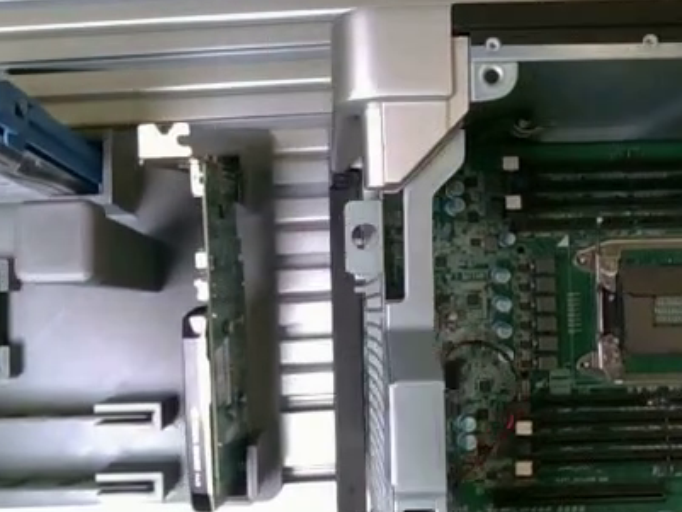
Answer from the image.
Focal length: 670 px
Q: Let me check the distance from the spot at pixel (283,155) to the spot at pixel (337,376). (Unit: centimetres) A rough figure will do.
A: I get 13 centimetres.
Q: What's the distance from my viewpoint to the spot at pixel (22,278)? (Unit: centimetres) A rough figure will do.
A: Looks like 23 centimetres.
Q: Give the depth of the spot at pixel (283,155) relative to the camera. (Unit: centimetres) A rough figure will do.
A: The camera is 39 centimetres from the spot at pixel (283,155).
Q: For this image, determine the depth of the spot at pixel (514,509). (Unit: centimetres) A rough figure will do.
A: Around 35 centimetres.
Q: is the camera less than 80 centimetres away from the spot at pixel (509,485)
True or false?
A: True
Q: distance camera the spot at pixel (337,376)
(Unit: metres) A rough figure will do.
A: It's roughly 0.36 metres from the lens.
